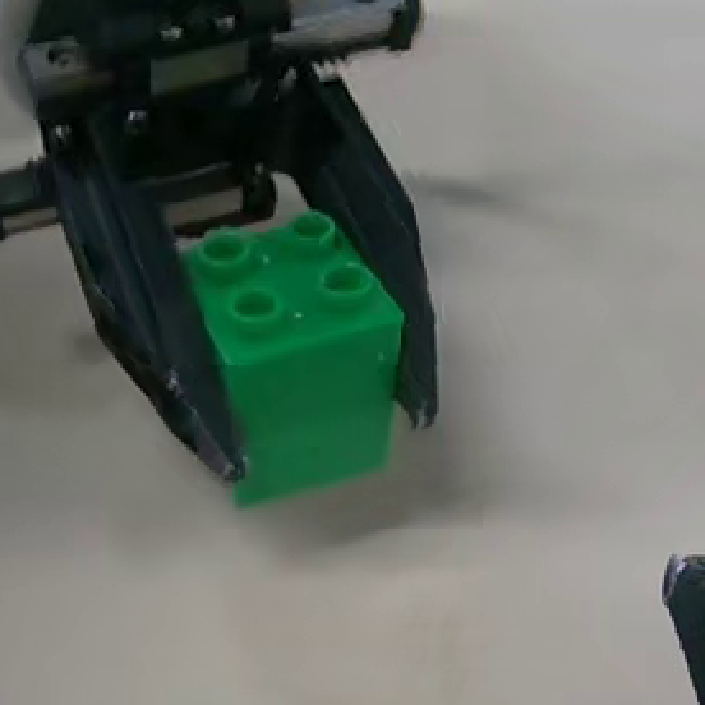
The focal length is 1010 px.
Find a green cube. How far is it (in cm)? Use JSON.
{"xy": [302, 323], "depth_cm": 17.6}
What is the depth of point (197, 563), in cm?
21.0
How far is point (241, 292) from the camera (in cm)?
17.8
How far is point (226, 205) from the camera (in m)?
0.22
